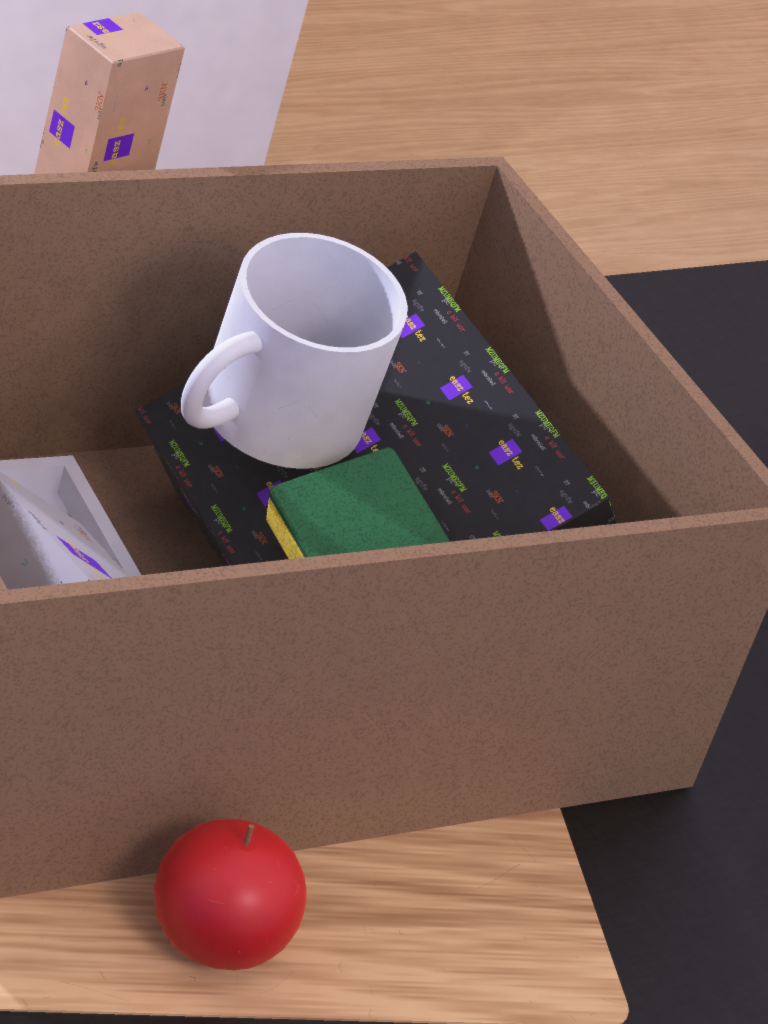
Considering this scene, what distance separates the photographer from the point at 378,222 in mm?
1603

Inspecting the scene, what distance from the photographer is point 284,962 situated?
53.47 inches

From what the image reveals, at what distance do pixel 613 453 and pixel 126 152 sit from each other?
29.1 cm

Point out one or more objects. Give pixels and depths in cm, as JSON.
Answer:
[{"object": "mug", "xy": [287, 374], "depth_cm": 143.3}]

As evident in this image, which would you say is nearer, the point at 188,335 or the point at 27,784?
the point at 27,784

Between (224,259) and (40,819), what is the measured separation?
0.363 metres

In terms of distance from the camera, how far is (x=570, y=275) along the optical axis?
1.565 metres

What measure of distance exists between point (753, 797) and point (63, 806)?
38.0cm

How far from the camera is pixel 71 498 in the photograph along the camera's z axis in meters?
1.559

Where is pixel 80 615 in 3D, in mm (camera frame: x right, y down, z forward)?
(-122, 42, 1256)

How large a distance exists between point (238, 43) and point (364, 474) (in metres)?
1.966

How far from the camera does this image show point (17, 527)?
1.377 metres

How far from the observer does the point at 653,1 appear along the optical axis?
4.456 metres

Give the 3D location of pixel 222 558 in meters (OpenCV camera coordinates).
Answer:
(-0.079, 0.023, 1.540)

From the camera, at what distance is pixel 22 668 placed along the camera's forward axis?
1260mm

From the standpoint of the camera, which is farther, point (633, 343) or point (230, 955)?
point (633, 343)

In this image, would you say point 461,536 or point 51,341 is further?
point 51,341

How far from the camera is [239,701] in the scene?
1334mm
